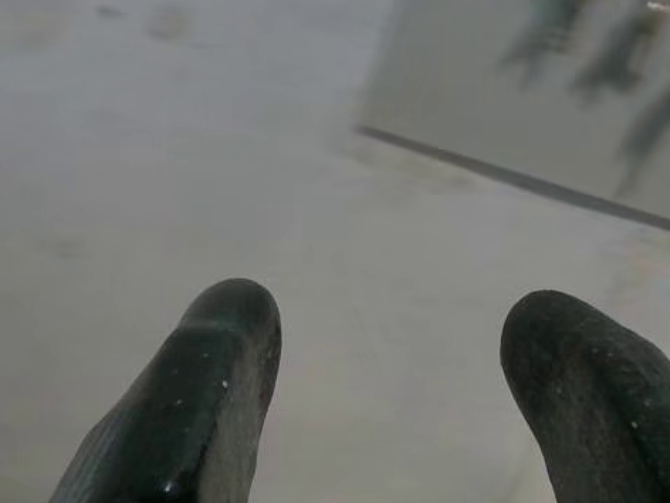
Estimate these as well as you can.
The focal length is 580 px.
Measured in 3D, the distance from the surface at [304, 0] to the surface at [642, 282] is 35 cm.
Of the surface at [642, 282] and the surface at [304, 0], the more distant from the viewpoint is the surface at [642, 282].
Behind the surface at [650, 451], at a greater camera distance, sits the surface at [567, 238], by 40 cm.
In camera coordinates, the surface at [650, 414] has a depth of 6 cm.
